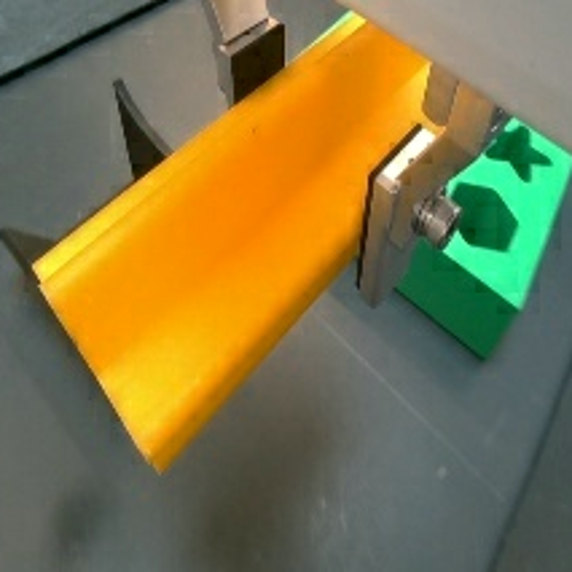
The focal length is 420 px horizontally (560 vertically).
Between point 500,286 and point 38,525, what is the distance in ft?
0.97

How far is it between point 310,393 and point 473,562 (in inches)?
4.78

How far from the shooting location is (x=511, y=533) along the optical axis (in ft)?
0.78

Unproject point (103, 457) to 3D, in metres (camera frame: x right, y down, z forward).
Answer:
(-0.109, 0.077, 0.250)

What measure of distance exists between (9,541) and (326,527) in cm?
17.3

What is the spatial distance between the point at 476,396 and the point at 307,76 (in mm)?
217

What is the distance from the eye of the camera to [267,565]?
0.752 ft

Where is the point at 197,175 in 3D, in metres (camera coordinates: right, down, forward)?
(-0.027, -0.025, 0.130)

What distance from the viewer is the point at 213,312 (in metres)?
0.13

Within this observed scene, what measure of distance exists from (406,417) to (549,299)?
154 mm

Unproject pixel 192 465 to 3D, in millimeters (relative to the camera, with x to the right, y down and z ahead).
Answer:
(-56, 81, 251)

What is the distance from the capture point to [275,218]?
0.14 m

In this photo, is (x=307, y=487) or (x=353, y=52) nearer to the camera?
(x=353, y=52)

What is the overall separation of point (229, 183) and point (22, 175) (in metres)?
0.30

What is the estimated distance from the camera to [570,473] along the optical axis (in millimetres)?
241

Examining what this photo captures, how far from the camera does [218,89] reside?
0.42 metres

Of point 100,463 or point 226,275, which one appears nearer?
point 226,275

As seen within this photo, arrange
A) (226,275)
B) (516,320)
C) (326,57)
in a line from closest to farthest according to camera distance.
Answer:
(226,275) < (326,57) < (516,320)

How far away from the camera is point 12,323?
286 mm

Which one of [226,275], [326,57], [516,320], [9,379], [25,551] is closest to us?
[226,275]

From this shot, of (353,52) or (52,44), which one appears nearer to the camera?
(353,52)

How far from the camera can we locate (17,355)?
0.28m

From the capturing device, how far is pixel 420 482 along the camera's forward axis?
0.839 ft
